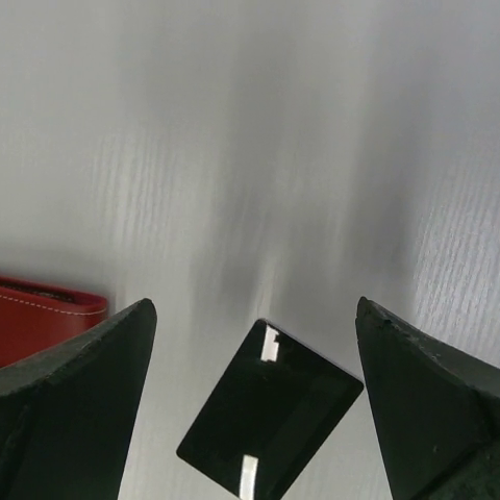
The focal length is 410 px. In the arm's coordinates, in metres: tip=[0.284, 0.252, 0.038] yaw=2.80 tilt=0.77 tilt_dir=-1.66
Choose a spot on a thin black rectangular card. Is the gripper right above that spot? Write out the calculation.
Thin black rectangular card: at (268, 411)
Spot straight below the gripper: (268, 294)
Offset right in the image ≈ 0.000 m
Offset up in the image ≈ -0.055 m
Image right, in the arm's axes = (cos(yaw), sin(yaw)) = (cos(2.80), sin(2.80)) = (-0.942, 0.335)
Image up, in the arm's axes = (-sin(yaw), cos(yaw)) = (-0.335, -0.942)
Move = offset right × image right + offset up × image up = 0.000 × (-0.942, 0.335) + (-0.055) × (-0.335, -0.942) = (0.018, 0.052) m
Goal = tip + move = (0.284, 0.252) + (0.018, 0.052) = (0.302, 0.304) m
Distance to move = √(0.018² + 0.052²) = 0.055 m
Lined up (within 0.02 m)? 0.055 ≥ 0.02, so no
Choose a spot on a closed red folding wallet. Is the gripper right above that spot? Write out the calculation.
Closed red folding wallet: at (21, 313)
Spot straight below the gripper: (268, 294)
Offset right in the image ≈ -0.110 m
Offset up in the image ≈ -0.013 m
Image right, in the arm's axes = (cos(yaw), sin(yaw)) = (cos(2.80), sin(2.80)) = (-0.942, 0.335)
Image up, in the arm's axes = (-sin(yaw), cos(yaw)) = (-0.335, -0.942)
Move = offset right × image right + offset up × image up = -0.110 × (-0.942, 0.335) + (-0.013) × (-0.335, -0.942) = (0.108, -0.025) m
Goal = tip + move = (0.284, 0.252) + (0.108, -0.025) = (0.392, 0.227) m
Distance to move = √(0.108² + (-0.025)²) = 0.111 m
Lined up (within 0.02 m)? 0.111 ≥ 0.02, so no
